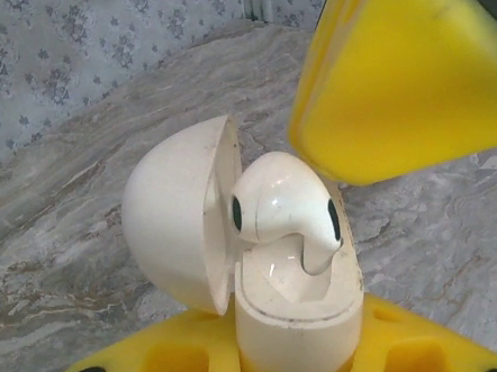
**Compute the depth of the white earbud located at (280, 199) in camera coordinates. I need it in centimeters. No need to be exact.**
7 centimeters

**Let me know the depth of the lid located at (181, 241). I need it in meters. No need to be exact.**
0.06 meters

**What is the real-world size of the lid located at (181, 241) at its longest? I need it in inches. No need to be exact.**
1 inch

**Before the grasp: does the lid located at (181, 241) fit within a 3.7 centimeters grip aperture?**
yes

